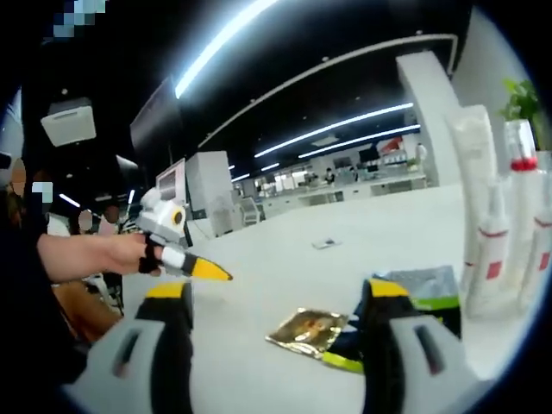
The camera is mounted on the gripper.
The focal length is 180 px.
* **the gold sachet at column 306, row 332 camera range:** 0.5 feet.
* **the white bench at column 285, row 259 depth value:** 1.3 feet.
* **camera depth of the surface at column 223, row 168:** 16.5 feet.
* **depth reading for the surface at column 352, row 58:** 6.1 feet.
